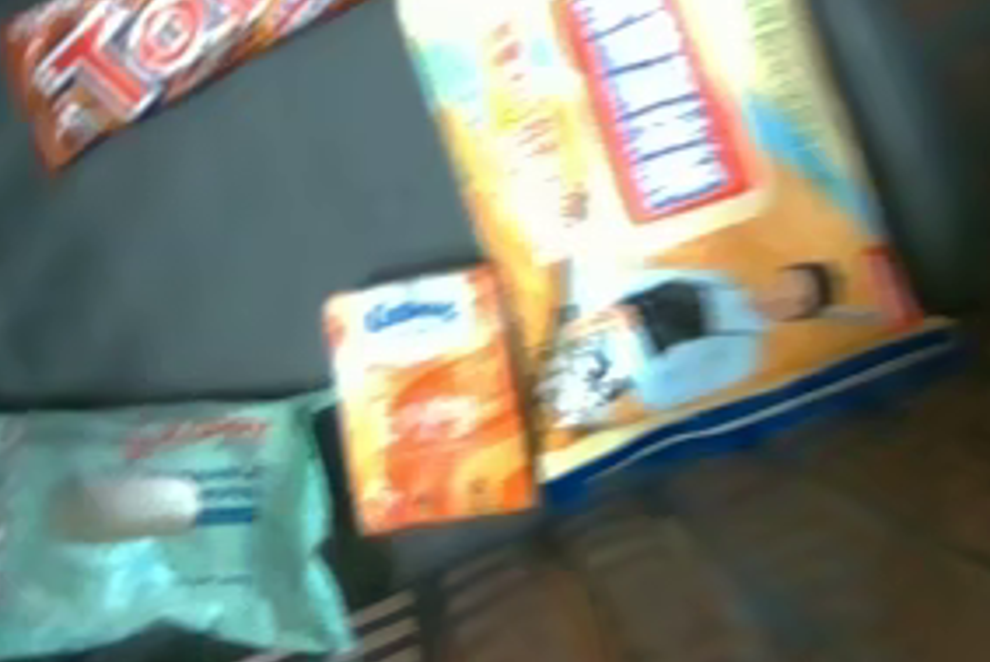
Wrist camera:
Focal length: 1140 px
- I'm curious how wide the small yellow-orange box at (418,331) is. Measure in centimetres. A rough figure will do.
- 5 centimetres, roughly.
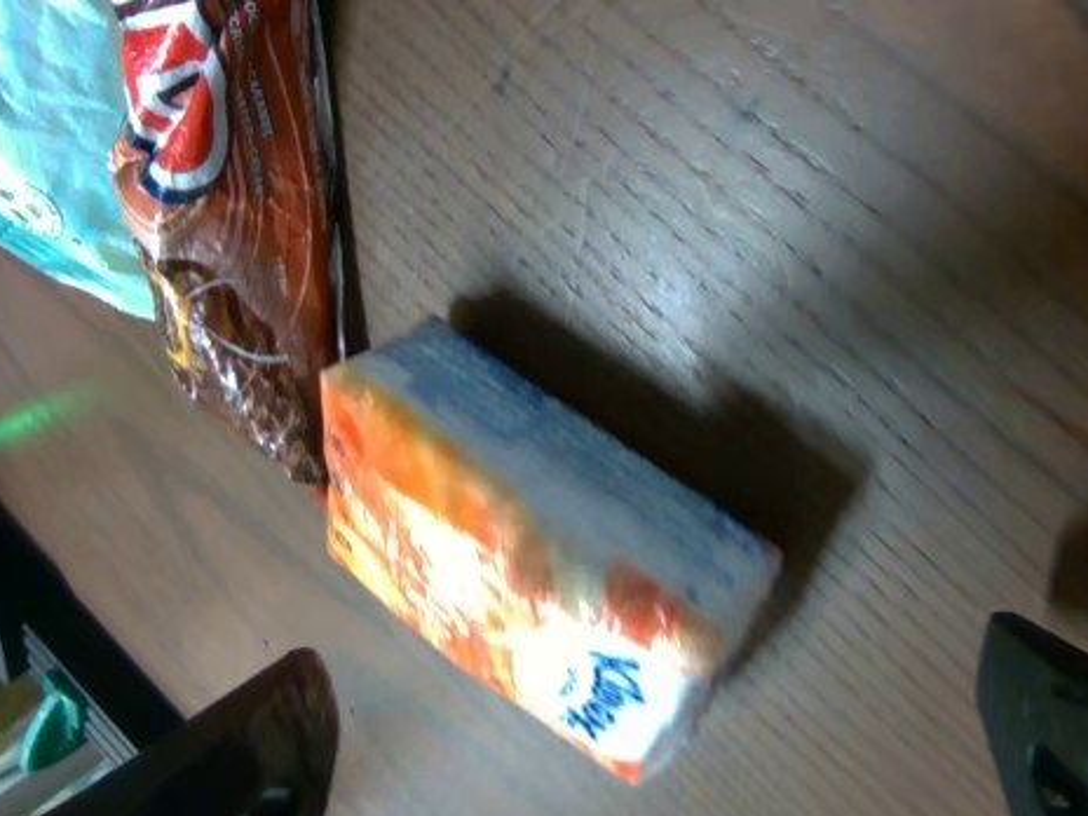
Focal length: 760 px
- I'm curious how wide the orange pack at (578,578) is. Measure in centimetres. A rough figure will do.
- 5 centimetres, roughly.
